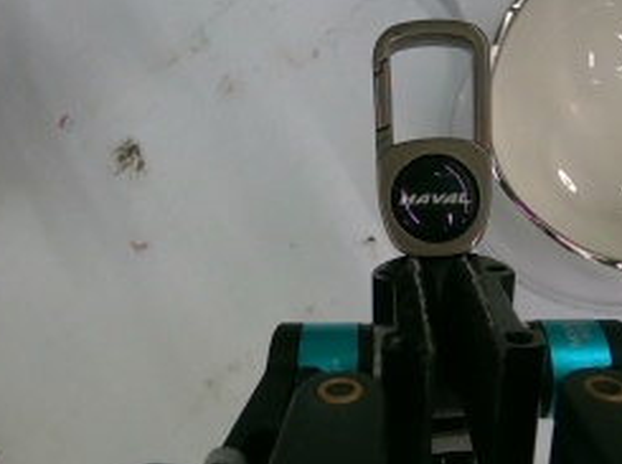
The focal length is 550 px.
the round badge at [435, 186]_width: 1.9 cm
